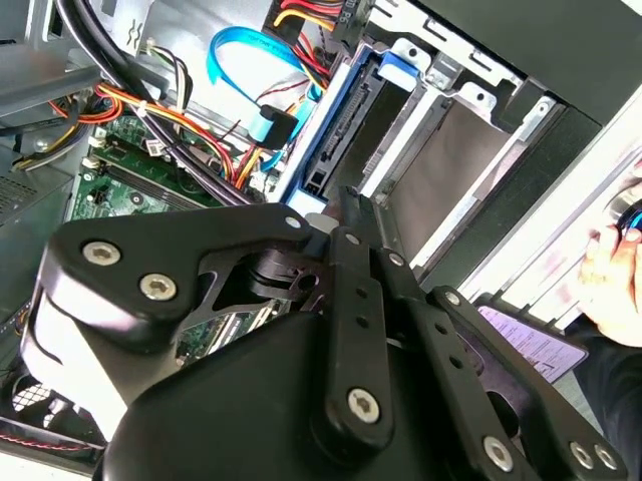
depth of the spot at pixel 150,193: 34.5 cm.
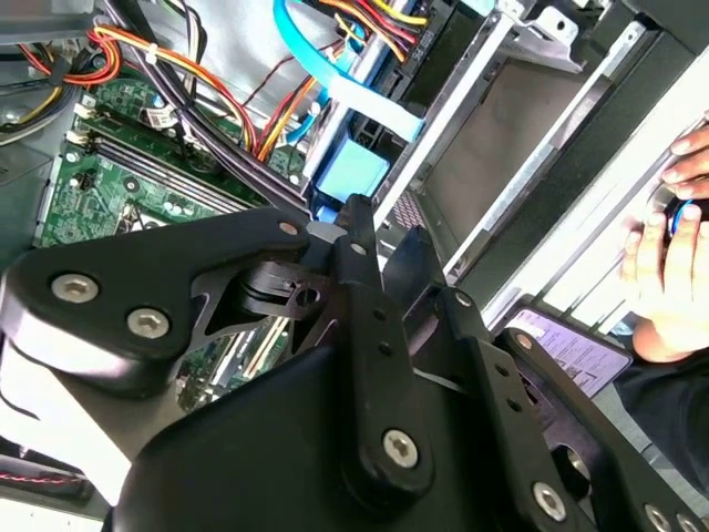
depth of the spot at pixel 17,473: 27.2 cm.
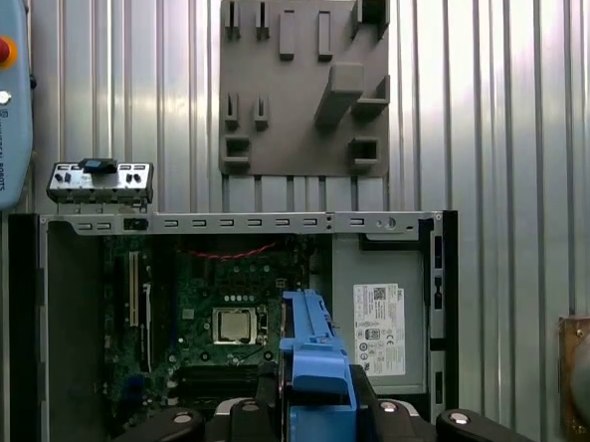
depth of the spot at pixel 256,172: 47.7 cm.
